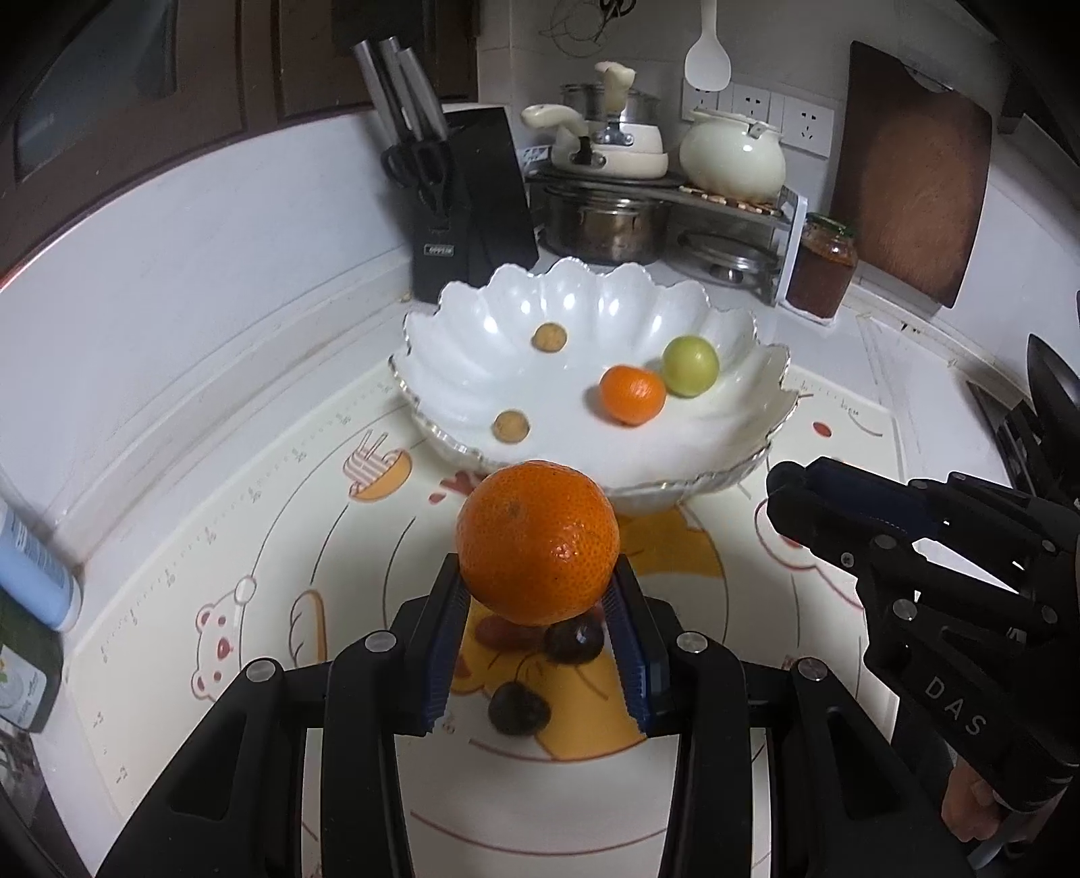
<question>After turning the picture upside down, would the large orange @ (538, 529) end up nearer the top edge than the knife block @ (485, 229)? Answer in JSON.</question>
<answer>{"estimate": "yes"}</answer>
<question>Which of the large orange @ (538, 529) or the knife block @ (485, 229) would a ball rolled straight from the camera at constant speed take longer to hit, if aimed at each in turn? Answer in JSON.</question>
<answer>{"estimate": "the knife block"}</answer>
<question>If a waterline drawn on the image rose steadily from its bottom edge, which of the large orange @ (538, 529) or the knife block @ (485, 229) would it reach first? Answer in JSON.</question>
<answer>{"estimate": "the large orange"}</answer>
